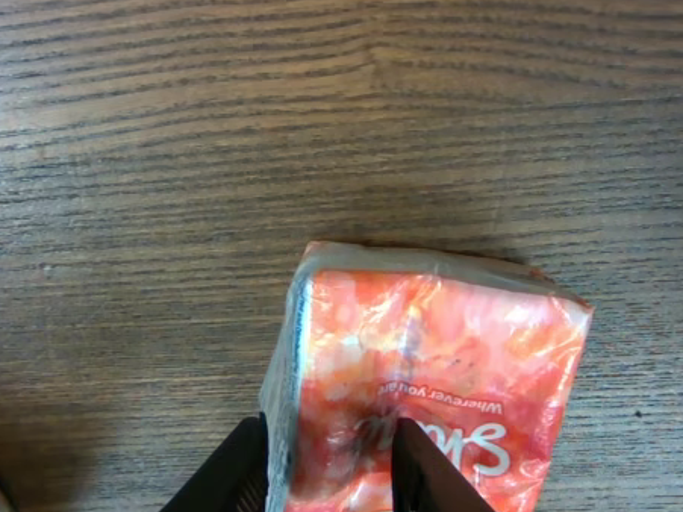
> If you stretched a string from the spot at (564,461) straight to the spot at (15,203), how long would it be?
142 mm
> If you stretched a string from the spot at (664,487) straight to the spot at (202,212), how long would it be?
134 mm
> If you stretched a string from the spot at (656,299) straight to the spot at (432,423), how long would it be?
64 mm
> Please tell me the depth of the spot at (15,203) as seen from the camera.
102 mm
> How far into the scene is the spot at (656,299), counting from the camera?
114 mm
